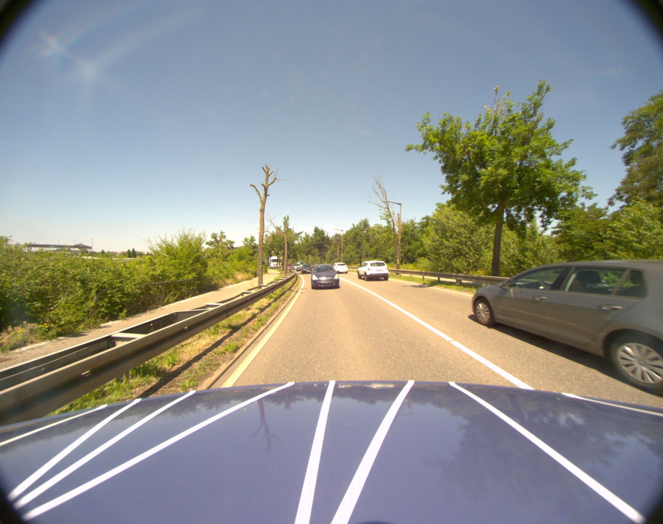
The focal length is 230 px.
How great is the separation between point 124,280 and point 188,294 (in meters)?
3.40

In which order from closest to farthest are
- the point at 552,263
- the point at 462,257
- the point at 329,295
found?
the point at 329,295
the point at 552,263
the point at 462,257

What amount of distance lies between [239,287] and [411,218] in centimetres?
4173

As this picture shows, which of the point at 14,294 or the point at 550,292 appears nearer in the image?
the point at 550,292

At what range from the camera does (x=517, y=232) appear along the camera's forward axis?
39.0 feet

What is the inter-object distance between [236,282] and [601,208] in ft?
80.6

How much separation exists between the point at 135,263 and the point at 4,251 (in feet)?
11.7

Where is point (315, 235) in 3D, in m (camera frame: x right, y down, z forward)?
(-4.12, -7.01, 55.93)

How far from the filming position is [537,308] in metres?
3.76

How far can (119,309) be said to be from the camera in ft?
18.4

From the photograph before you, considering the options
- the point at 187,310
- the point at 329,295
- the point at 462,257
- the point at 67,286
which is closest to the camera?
the point at 67,286

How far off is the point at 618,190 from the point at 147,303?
2580 cm

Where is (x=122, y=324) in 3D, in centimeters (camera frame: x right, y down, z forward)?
(-502, 143, 556)

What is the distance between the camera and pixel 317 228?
57.2 m

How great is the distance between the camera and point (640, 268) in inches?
434

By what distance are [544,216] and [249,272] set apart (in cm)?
1893

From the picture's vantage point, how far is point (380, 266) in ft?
57.0

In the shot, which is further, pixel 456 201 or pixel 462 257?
pixel 462 257

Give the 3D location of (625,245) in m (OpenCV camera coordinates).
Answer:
(14.73, -0.97, 11.72)

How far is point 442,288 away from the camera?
12290mm

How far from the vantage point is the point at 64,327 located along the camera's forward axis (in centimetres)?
426

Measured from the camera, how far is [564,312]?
333 centimetres

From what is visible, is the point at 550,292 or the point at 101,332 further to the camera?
the point at 101,332
